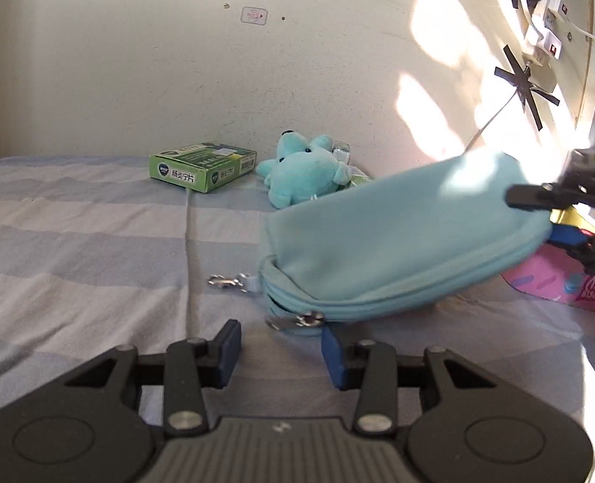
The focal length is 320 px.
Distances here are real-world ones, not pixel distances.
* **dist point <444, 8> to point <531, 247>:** 45.9 centimetres
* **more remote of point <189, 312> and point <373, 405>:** point <189, 312>
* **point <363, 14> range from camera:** 36.9 centimetres
